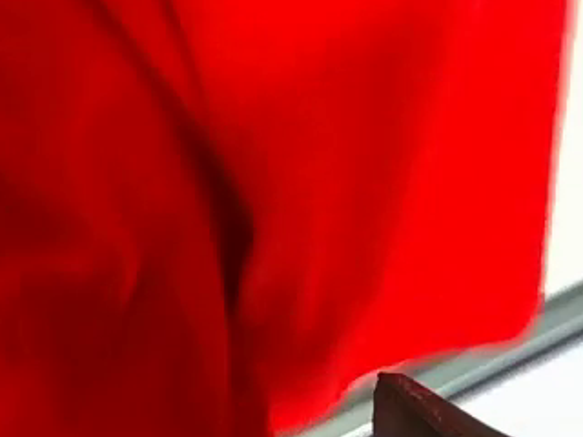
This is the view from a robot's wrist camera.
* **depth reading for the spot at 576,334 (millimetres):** 294
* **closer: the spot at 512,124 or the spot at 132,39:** spot at 132,39
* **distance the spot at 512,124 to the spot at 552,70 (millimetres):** 16
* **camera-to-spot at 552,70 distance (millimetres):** 203
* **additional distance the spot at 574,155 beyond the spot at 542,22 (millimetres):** 43
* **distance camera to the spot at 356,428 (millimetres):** 267
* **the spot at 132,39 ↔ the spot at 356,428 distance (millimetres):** 185
